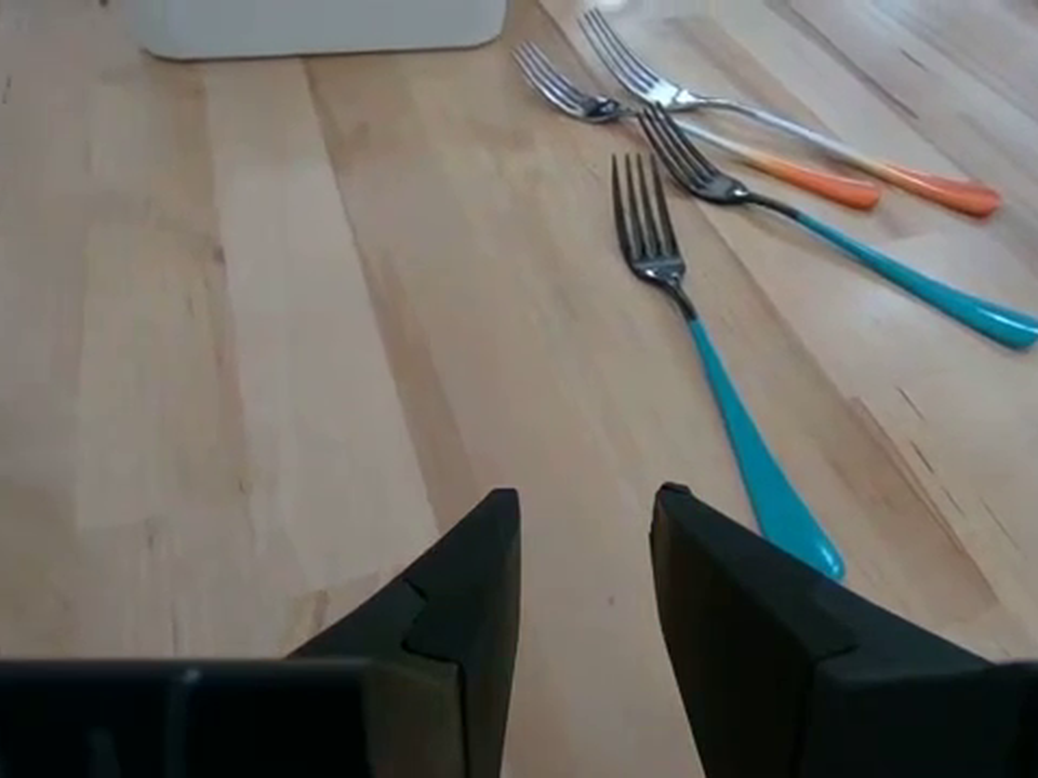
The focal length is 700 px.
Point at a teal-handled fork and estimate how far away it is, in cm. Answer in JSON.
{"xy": [788, 526], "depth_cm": 19.7}
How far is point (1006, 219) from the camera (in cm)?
29.9
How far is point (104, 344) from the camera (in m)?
0.224
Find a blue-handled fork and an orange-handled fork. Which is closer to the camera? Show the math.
Blue-handled fork: pixel (1004, 325), depth: about 25.0 cm
Orange-handled fork: pixel (961, 195), depth: about 30.1 cm
Comparison: 25.0 < 30.1
Closer to the camera: blue-handled fork
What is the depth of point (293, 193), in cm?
27.8
